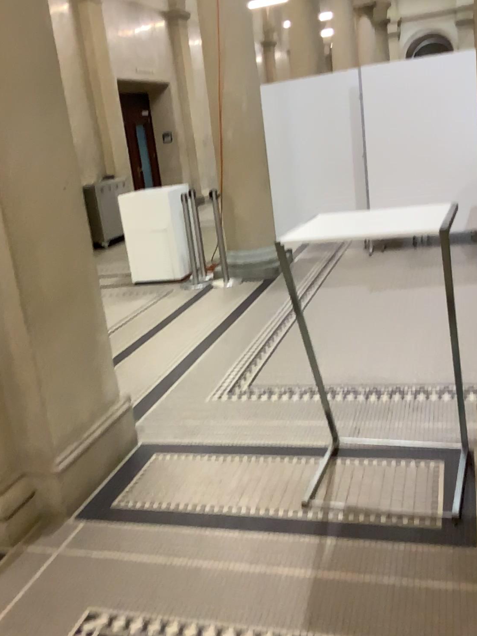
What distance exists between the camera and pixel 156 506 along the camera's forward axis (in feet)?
9.64

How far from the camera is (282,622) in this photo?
2177 mm

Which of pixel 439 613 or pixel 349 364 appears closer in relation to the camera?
pixel 439 613

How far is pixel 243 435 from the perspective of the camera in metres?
3.52

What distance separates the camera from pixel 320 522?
2674 millimetres

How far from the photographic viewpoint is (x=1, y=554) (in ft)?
8.90

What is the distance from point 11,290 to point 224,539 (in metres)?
1.29

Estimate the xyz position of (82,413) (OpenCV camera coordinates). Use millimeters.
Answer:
(-716, 436, 3119)

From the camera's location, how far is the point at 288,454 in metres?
3.26

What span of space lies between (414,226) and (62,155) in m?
1.60

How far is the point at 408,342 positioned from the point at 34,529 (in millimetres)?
2687

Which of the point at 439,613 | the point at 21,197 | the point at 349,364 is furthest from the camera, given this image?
the point at 349,364

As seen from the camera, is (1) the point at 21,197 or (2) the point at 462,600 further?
(1) the point at 21,197

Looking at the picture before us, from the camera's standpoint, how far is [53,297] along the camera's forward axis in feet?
9.74

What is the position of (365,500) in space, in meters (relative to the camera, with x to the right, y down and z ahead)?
(0.51, 0.73, 2.78)

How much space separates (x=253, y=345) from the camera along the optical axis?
191 inches

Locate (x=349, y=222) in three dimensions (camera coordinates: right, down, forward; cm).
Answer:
(44, -38, 274)

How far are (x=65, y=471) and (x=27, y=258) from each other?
939 mm

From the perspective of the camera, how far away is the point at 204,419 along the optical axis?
3.78 metres

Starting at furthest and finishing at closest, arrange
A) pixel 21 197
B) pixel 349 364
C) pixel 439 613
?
pixel 349 364, pixel 21 197, pixel 439 613

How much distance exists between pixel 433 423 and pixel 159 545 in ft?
4.91

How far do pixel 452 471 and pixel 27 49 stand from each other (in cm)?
250

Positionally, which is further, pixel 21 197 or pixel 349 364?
pixel 349 364
